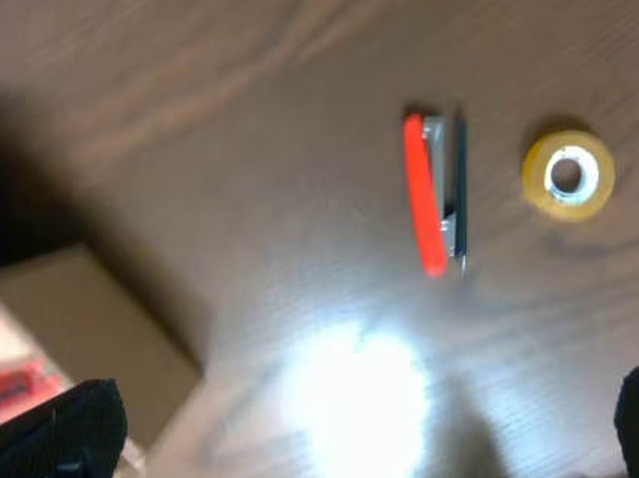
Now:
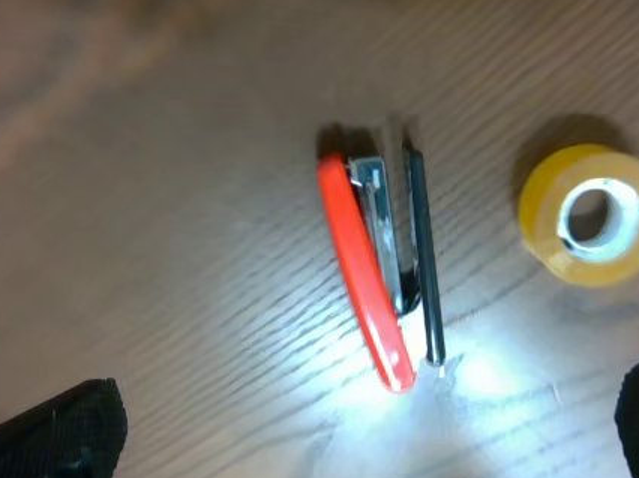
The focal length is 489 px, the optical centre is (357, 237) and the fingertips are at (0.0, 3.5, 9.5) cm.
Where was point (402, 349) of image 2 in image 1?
[439, 244]
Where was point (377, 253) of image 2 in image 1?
[431, 180]
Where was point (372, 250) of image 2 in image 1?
[429, 177]
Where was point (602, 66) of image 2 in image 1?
[580, 85]
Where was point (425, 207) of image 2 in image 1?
[464, 159]
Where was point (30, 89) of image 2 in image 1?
[251, 57]
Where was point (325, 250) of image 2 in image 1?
[398, 180]
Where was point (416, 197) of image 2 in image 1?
[459, 151]
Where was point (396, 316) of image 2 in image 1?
[438, 220]
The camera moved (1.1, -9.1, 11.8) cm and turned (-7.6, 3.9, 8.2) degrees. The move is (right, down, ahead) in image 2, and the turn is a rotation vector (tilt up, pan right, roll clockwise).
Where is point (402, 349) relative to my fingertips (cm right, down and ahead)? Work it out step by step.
In image 1: (439, 244)
Lens distortion: small
With the camera's turn undone = (439, 244) rotated by (7.6, -3.9, -8.2) degrees = (401, 170)
Shift in y = 170 - 349 = -179 px
Pixels from centre = 170 - 237 = -67 px
Depth = (focal length × move down - pixels from centre × move ahead) / shift = (489 × (-9.1) - (-67) × 11.8) / (-179) = (-4449.9 - (-790.6)) / (-179) = -3659.3 / (-179) = 20.4 cm
Right of the camera = (x - centre x) × depth / focal length = (402 - 357) × 20.4 / 489 = 1.9 cm
Down from the camera = (y - centre y) × depth / focal length = (349 - 237) × 20.4 / 489 = 4.7 cm
Offset = (right, down, depth) - fingertips = (1.9, 4.7, 20.4) - (0.0, 3.5, 9.5) = (1.9, 1.2, 10.9) cm
Between the fingers? no
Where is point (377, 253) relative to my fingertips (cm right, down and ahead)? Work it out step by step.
In image 1: (431, 180)
Lens distortion: small
With the camera's turn undone = (431, 180) rotated by (7.6, -3.9, -8.2) degrees = (385, 106)
Shift in y = 106 - 253 = -147 px
Pixels from centre = 106 - 237 = -131 px
Depth = (focal length × move down - pixels from centre × move ahead) / shift = (489 × (-9.1) - (-131) × 11.8) / (-147) = (-4449.9 - (-1545.8)) / (-147) = -2904.1 / (-147) = 19.8 cm
Right of the camera = (x - centre x) × depth / focal length = (377 - 357) × 19.8 / 489 = 0.8 cm
Down from the camera = (y - centre y) × depth / focal length = (253 - 237) × 19.8 / 489 = 0.6 cm
Offset = (right, down, depth) - fingertips = (0.8, 0.6, 19.8) - (0.0, 3.5, 9.5) = (0.8, -2.9, 10.3) cm
Between the fingers? no
